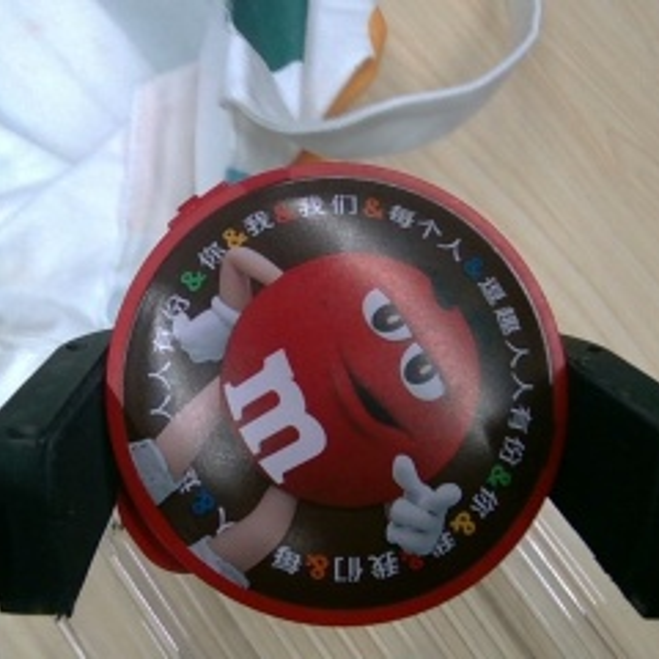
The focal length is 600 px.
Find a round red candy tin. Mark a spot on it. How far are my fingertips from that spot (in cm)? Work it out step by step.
Where the fingertips would meet: pixel (317, 364), depth ≈ 11.2 cm
Round red candy tin: pixel (339, 391), depth ≈ 7.7 cm
Forward = object depth - fingertip depth = 7.7 - 11.2 = -3.5 cm
Right of the fingertips ≈ 0.0 cm
Down from the fingertips ≈ 0.1 cm
Straight-line distance = sqrt(forward^2 + right^2 + down^2) = sqrt((-3.5)^2 + 0.0^2 + 0.1^2) = 3.5 cm
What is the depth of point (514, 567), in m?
0.256
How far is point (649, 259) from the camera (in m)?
0.291
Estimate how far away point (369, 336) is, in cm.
7.7
